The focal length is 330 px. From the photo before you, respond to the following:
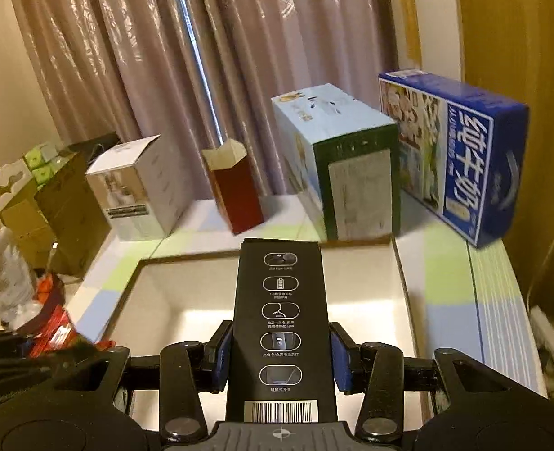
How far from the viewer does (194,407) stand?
6.2 centimetres

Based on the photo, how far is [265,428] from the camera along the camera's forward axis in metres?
0.056

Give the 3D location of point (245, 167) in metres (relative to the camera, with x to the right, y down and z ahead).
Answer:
(-0.055, -0.100, 0.574)

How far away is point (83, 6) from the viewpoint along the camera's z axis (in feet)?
3.725

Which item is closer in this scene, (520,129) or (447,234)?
(520,129)

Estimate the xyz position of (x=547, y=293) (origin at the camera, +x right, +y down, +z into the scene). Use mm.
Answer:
(734, 169, 679)

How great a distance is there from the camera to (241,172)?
0.574 meters

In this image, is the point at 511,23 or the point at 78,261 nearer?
the point at 511,23

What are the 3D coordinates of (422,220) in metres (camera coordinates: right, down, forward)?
(0.258, -0.012, 0.557)

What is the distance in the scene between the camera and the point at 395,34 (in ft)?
3.614

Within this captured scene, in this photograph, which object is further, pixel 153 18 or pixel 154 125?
pixel 154 125

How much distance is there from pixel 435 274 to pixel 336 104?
1.013 feet

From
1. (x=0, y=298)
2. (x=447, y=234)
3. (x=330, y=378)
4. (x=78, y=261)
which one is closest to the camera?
(x=330, y=378)

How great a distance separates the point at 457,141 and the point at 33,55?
80.30 inches

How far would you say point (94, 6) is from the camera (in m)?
1.162

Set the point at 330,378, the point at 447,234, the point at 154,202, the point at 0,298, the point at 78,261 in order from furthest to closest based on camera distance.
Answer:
1. the point at 78,261
2. the point at 0,298
3. the point at 154,202
4. the point at 447,234
5. the point at 330,378

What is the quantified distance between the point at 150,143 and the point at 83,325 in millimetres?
375

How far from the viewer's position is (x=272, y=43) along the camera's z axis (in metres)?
1.231

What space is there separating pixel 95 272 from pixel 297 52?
107.1cm

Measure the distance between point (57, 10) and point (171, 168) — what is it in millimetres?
1428

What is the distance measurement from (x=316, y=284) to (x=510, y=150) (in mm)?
407

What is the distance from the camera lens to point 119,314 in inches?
14.90

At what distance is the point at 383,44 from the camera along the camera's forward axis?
1.149 metres
